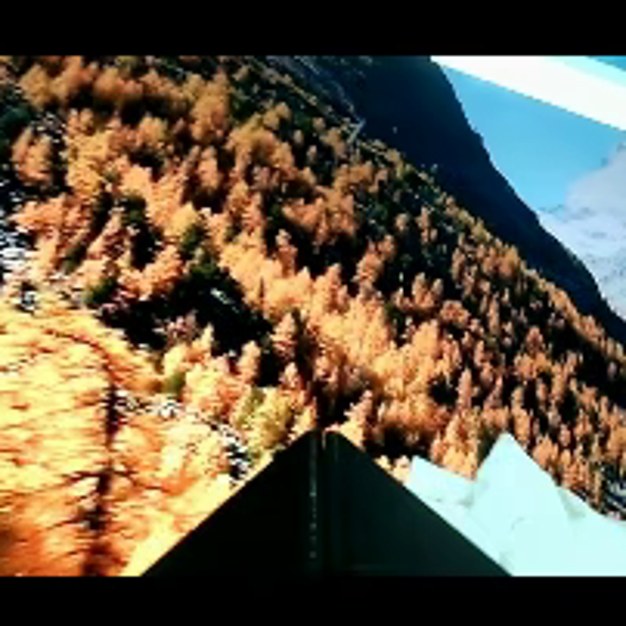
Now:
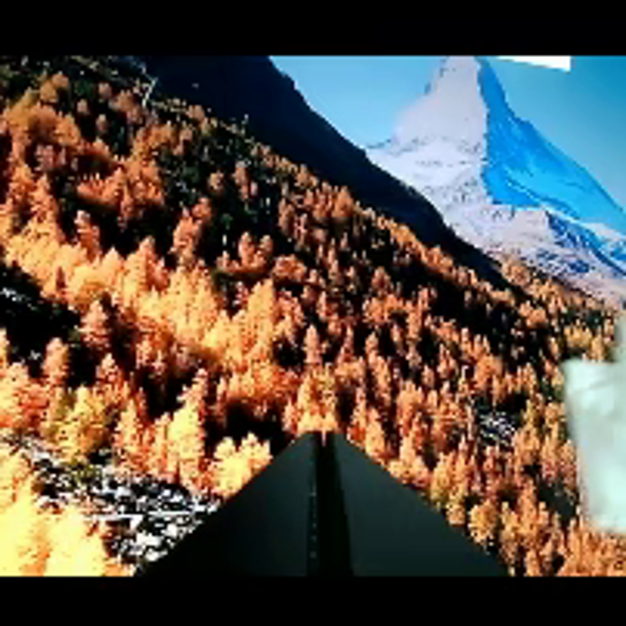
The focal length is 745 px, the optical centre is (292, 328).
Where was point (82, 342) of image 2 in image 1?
[271, 348]
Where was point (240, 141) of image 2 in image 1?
[428, 188]
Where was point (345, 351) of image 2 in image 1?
[493, 398]
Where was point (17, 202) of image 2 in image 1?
[232, 214]
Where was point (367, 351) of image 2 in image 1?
[512, 403]
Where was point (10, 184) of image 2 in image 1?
[228, 196]
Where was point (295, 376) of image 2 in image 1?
[447, 413]
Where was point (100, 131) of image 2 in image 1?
[310, 161]
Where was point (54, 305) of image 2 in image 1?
[252, 311]
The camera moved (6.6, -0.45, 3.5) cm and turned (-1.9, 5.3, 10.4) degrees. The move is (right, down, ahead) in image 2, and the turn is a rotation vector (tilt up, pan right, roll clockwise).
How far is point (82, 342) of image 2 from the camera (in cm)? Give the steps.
Match in image 1: (271, 348)
Lens distortion: small
Corrected for the turn = (271, 348) rotated by (1.9, -5.3, -10.4) degrees = (204, 333)
Shift in x = 204 - 82 = 122 px
Pixels from centre = 204 - 292 = -88 px
Depth = (focal length * move right - pixels from centre * move ahead) / shift = (745 * 6.6 - (-88) * 3.5) / 122 = (4917 - (-308)) / 122 = 5225 / 122 = 42.8 cm
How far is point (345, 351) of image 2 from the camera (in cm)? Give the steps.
Match in image 1: (493, 398)
Lens distortion: small
Corrected for the turn = (493, 398) rotated by (1.9, -5.3, -10.4) degrees = (428, 342)
Shift in x = 428 - 345 = 83 px
Pixels from centre = 428 - 292 = 136 px
Depth = (focal length * move right - pixels from centre * move ahead) / shift = (745 * 6.6 - 136 * 3.5) / 83 = (4917 - 476) / 83 = 4441 / 83 = 53.5 cm
